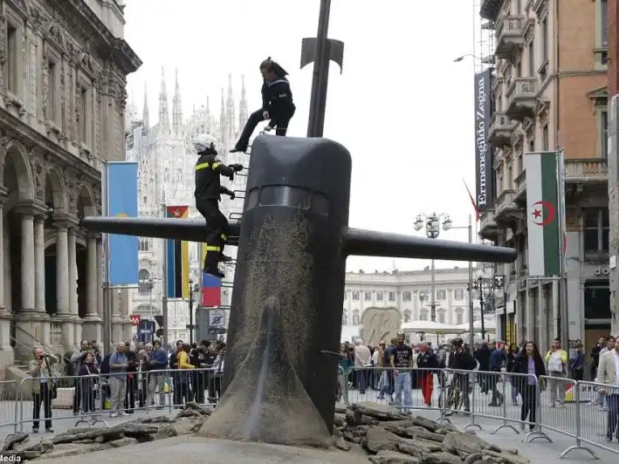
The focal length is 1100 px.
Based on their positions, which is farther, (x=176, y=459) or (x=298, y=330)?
(x=298, y=330)

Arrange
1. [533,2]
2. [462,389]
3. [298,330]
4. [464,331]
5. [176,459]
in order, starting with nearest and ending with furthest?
[176,459]
[298,330]
[462,389]
[533,2]
[464,331]

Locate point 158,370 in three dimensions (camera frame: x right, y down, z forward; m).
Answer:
(-3.17, 2.91, 23.01)

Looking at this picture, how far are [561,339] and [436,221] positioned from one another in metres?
8.88

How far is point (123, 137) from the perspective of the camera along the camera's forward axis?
2131 inches

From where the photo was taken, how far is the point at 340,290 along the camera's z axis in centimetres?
980

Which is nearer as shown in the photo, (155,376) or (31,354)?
(155,376)

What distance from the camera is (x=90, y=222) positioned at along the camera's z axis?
10.8m

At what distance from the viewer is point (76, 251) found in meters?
48.3

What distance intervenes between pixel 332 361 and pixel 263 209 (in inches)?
57.2

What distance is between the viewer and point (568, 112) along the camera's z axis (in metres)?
39.5

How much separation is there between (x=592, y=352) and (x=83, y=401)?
57.3 ft

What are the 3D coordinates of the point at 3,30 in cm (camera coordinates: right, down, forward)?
(-990, -650, 3536)

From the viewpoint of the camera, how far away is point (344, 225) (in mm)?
9903

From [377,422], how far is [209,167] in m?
3.29

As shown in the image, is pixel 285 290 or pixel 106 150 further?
pixel 106 150

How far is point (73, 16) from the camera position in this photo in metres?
43.8

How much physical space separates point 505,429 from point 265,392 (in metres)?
12.9

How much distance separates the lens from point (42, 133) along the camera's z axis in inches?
1536

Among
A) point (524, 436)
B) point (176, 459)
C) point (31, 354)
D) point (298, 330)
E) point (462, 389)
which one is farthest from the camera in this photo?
point (31, 354)

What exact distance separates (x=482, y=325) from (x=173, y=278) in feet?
65.5

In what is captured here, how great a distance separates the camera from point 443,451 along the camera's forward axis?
9350 mm

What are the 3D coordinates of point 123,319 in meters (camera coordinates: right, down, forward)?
(-9.01, 4.25, 53.06)
